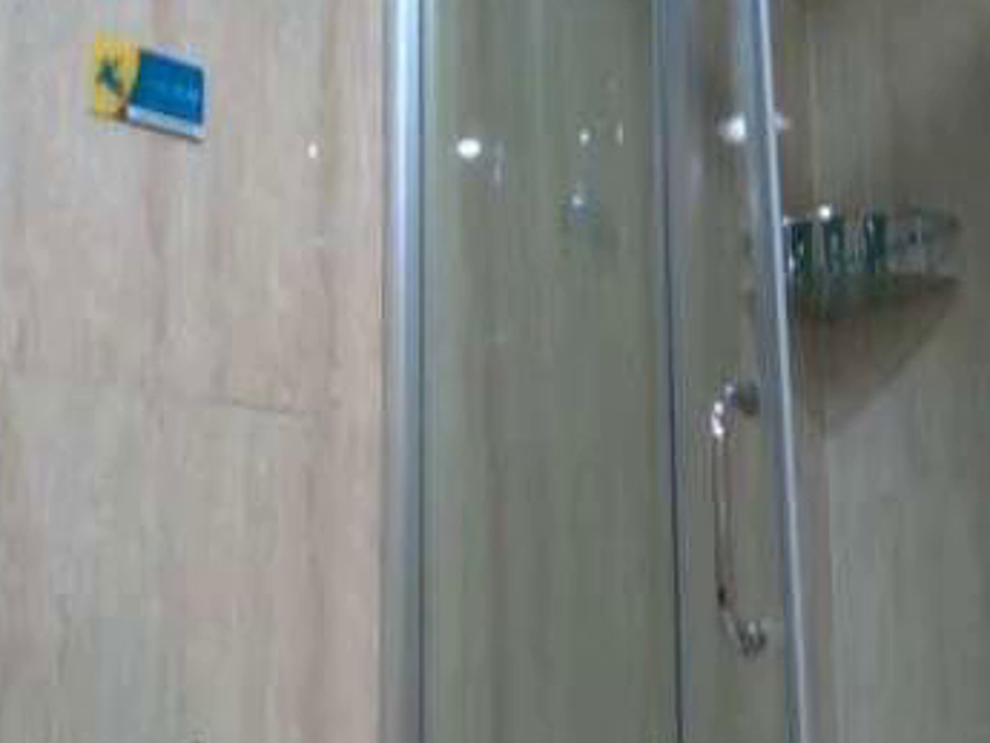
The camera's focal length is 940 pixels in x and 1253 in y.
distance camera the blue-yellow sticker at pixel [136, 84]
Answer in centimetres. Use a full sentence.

The blue-yellow sticker at pixel [136, 84] lies at roughly 96.1 cm from the camera.

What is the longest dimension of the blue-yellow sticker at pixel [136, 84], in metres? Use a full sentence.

From one end to the other, the blue-yellow sticker at pixel [136, 84] is roughly 0.112 m.

